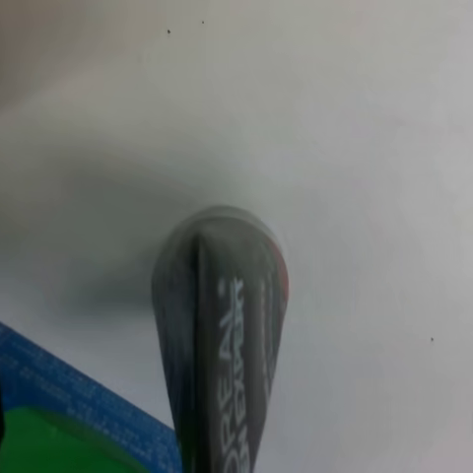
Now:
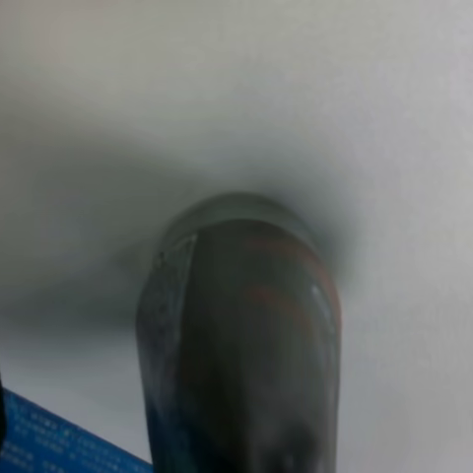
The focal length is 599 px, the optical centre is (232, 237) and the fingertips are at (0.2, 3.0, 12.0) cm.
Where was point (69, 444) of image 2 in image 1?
[96, 394]
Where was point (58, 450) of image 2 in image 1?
[88, 396]
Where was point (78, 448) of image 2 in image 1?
[102, 398]
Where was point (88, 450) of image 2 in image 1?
[109, 401]
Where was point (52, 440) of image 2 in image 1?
[84, 390]
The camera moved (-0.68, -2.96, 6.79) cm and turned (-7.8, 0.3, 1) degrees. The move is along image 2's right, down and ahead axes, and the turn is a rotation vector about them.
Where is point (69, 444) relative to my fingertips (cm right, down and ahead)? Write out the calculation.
Match in image 1: (96, 394)
Lens distortion: small
With the camera's turn undone = (96, 394) rotated by (7.8, -0.3, -1) degrees = (98, 312)
Parallax in y = 312 − 444 = -132 px
Pixels from centre = 312 − 237 = 75 px
Depth = (focal length × move down − pixels from centre × move ahead) ÷ parallax = (599 × (-2.96) − 75 × 6.79) ÷ (-132) = (-1773.04 − 509.25) ÷ (-132) = -2282.29 ÷ (-132) = 17.3 cm
Right of the camera = (x − centre x) × depth ÷ focal length = (69 − 232) × 17.3 ÷ 599 = -4.7 cm
Down from the camera = (y − centre y) × depth ÷ focal length = (444 − 237) × 17.3 ÷ 599 = 6.0 cm
From the fingertips = (right, down, depth) − fingertips = (-4.7, 6.0, 17.3) − (0.2, 3.0, 12.0) = (-4.9, 3.0, 5.3) cm
If I closed now, would that point be between the fingertips? no
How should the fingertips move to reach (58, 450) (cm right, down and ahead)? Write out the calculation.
Match in image 1: (88, 396)
Lens distortion: small
With the camera's turn undone = (88, 396) rotated by (7.8, -0.3, -1) degrees = (91, 314)
Parallax in y = 314 − 450 = -136 px
Pixels from centre = 314 − 237 = 77 px
Depth = (focal length × move down − pixels from centre × move ahead) ÷ parallax = (599 × (-2.96) − 77 × 6.79) ÷ (-136) = (-1773.04 − 522.83) ÷ (-136) = -2295.87 ÷ (-136) = 16.9 cm
Right of the camera = (x − centre x) × depth ÷ focal length = (58 − 232) × 16.9 ÷ 599 = -4.9 cm
Down from the camera = (y − centre y) × depth ÷ focal length = (450 − 237) × 16.9 ÷ 599 = 6.0 cm
From the fingertips = (right, down, depth) − fingertips = (-4.9, 6.0, 16.9) − (0.2, 3.0, 12.0) = (-5.1, 3.0, 4.9) cm
If I closed now, would that point be between the fingertips? no
